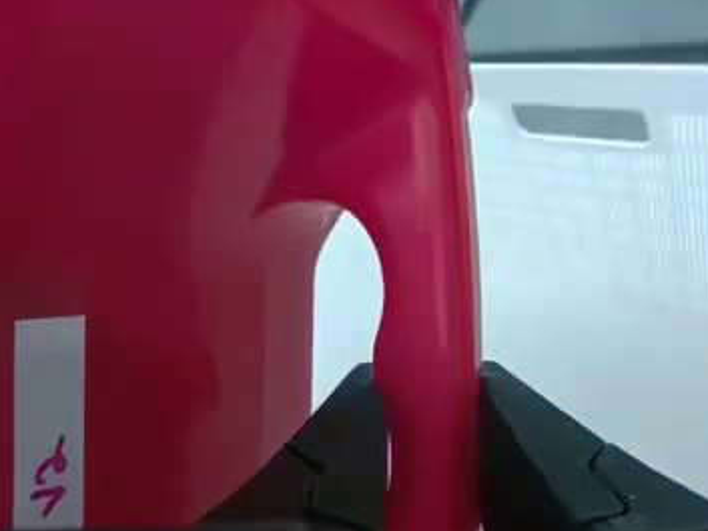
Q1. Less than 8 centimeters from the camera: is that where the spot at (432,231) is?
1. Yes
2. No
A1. 2.

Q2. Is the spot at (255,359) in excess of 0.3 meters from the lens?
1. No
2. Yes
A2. 1.

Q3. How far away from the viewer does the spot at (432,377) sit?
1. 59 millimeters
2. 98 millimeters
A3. 2.

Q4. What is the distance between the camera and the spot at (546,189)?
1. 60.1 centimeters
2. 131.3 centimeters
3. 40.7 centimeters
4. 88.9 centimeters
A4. 3.

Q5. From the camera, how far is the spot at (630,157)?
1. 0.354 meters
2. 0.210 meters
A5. 1.

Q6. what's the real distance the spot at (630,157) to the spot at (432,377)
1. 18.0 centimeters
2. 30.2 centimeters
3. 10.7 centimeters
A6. 2.

